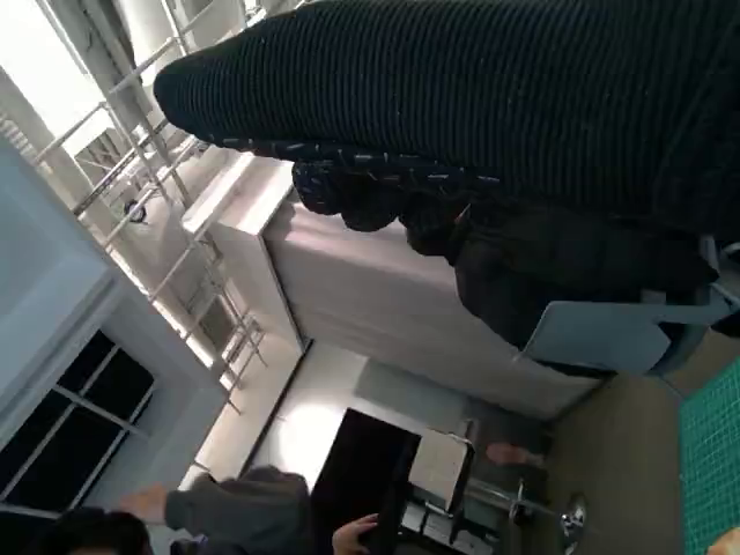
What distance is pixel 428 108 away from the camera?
6.1 cm

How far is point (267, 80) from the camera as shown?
0.07 meters

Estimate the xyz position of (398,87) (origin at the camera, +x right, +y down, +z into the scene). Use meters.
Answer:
(0.004, -0.025, 0.061)

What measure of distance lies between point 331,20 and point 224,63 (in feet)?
0.06

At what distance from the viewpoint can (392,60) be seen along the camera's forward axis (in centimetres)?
6.0

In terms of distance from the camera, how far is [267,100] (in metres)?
0.07

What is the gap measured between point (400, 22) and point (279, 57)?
0.74 inches

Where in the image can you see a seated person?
(243, 508)

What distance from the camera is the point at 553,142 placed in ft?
0.18

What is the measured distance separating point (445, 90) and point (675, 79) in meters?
0.03

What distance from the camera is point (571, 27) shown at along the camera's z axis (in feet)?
0.17

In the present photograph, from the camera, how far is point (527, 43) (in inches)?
2.15

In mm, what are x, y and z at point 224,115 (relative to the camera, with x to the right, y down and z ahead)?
(-23, -26, 75)

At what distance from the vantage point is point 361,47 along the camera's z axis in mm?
62
